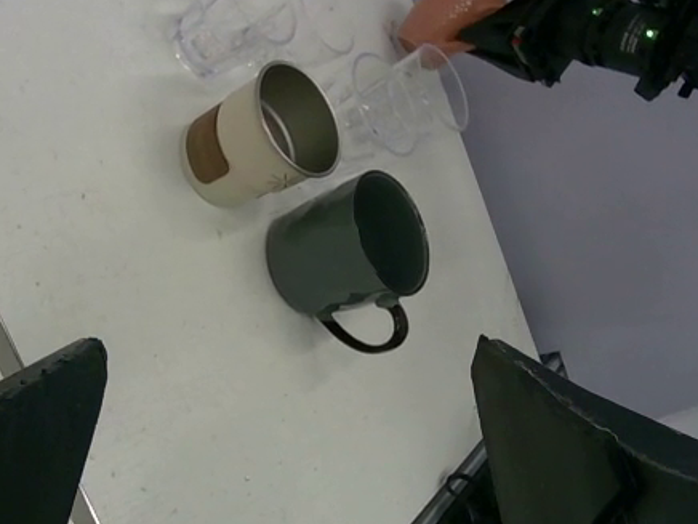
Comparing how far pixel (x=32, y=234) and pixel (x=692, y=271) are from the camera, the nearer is pixel (x=32, y=234).
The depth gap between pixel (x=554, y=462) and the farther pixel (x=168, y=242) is 28.6cm.
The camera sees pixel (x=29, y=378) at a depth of 11.0cm.
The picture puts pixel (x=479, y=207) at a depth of 78.7cm.
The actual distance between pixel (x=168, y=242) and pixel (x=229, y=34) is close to 16.0cm.
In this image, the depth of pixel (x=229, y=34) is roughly 44.1cm.
